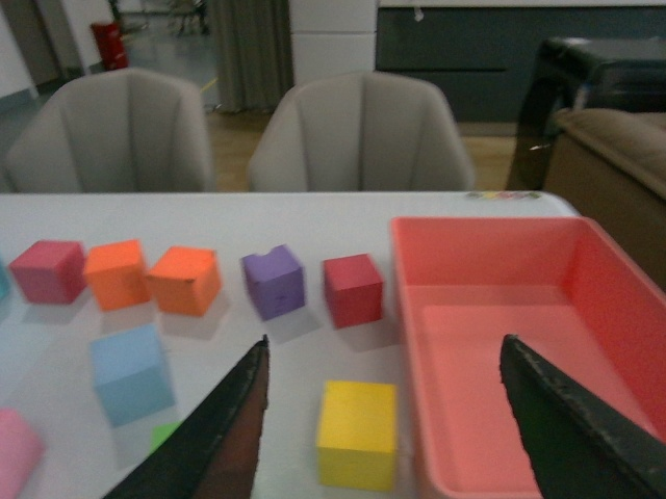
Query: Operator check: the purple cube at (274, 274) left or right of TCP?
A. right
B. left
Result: B
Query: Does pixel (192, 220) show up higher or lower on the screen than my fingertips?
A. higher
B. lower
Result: A
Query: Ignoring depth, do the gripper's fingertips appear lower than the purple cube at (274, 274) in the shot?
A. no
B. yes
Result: B
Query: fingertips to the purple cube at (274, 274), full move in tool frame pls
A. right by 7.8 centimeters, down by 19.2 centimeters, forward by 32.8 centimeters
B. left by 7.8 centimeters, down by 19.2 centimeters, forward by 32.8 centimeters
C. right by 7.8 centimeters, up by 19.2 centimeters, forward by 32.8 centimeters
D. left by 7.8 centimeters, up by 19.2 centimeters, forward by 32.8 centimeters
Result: B
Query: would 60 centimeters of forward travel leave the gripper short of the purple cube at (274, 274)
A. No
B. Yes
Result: A
